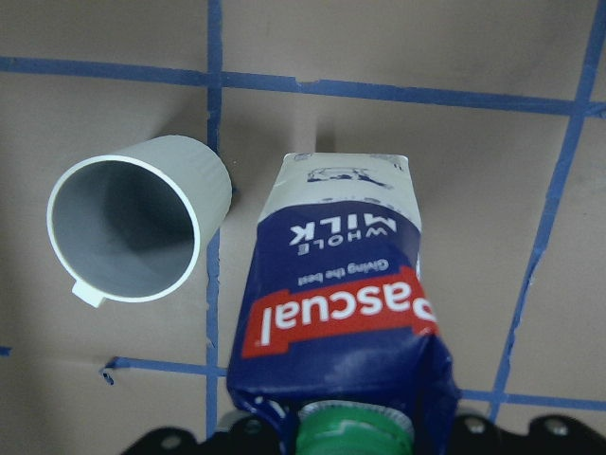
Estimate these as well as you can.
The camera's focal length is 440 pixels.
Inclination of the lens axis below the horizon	70°
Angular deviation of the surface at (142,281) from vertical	3°
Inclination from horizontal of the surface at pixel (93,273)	82°
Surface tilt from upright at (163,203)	89°
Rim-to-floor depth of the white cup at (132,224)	94 mm
